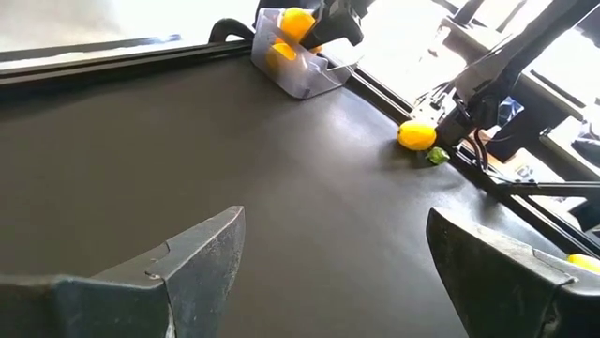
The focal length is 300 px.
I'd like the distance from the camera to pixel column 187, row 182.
11.8 in

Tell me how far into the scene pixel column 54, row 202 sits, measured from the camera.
9.2 in

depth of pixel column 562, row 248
21.0 in

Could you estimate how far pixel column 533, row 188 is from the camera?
20.8 in

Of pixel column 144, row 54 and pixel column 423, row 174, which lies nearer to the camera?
pixel column 144, row 54

